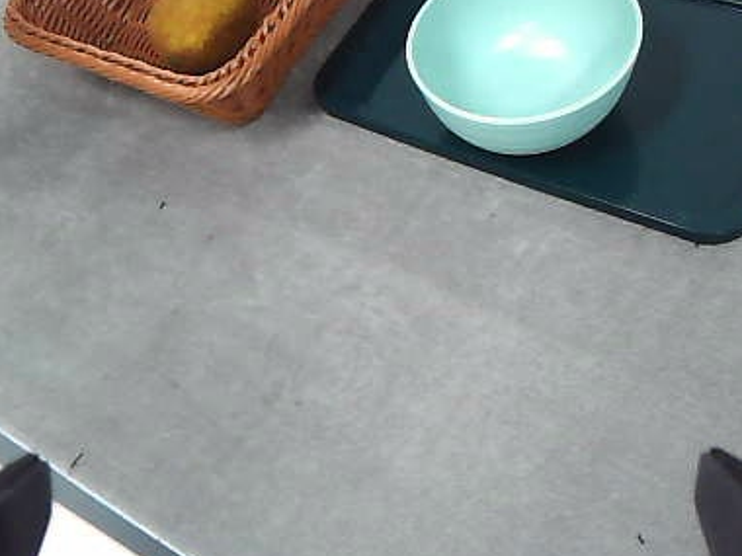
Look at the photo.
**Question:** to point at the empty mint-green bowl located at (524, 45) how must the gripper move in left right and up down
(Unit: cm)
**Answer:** 8.7 centimetres to the right and 0.9 centimetres up in the gripper's own frame.

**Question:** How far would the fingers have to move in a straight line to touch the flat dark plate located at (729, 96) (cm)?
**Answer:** Around 41.5 centimetres to the flat dark plate located at (729, 96).

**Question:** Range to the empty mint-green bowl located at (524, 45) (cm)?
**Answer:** Roughly 50.6 centimetres from the viewpoint.

